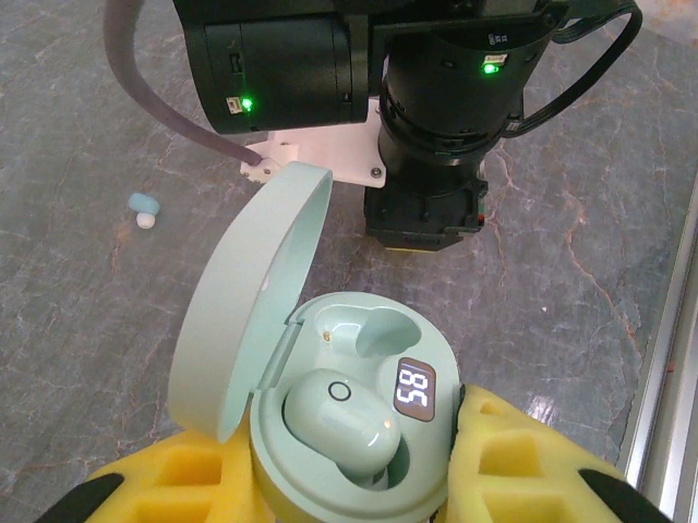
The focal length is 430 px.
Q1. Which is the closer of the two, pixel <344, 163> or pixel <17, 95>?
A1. Pixel <344, 163>, by the look of it.

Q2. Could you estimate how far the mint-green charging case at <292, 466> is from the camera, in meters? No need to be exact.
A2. I'd estimate 0.07 m.

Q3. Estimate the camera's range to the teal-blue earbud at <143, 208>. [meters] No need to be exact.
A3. Looks like 0.30 m.

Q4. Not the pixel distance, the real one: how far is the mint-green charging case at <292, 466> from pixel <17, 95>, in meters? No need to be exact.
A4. roughly 0.42 m

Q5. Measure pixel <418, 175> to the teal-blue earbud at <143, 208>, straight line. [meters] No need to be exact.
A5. Roughly 0.20 m.

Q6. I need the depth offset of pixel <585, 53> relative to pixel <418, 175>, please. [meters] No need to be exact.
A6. About 0.26 m further away.

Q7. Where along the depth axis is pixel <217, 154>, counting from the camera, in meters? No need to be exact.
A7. It's about 0.35 m away.

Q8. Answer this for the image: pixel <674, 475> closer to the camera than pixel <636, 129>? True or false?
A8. true

